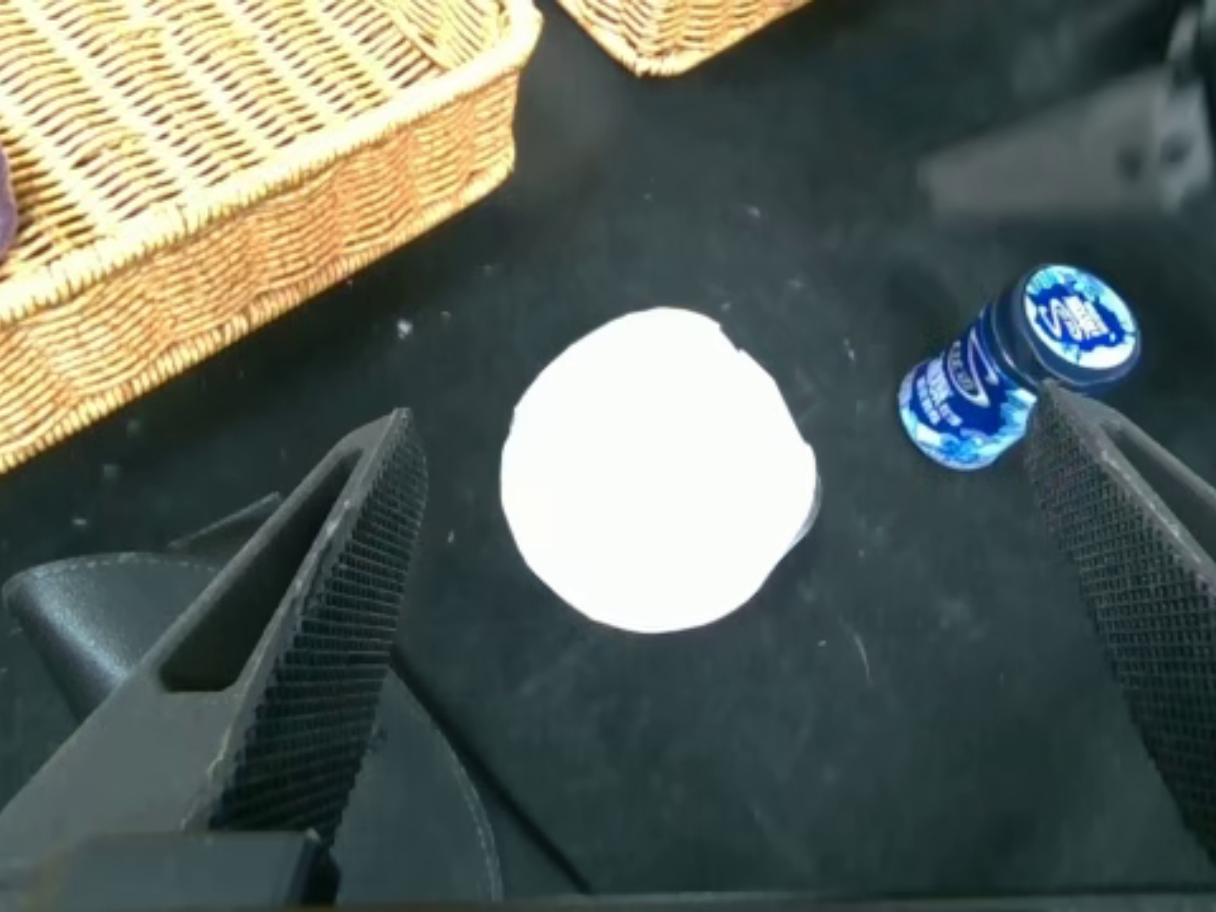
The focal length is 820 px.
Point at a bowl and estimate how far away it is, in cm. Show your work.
Pixel: (659, 467)
Endpoints: (546, 367), (763, 584)
Size in the image = sqrt((763 - 546)**2 + (584 - 367)**2) = 307 px
Real size ~ 10.2 cm
Depth = focal length * real size / size in the image = 820 * 10.2 / 307 = 27.2 cm
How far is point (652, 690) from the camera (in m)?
0.263
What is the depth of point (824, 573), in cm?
29.5
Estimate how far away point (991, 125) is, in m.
0.413
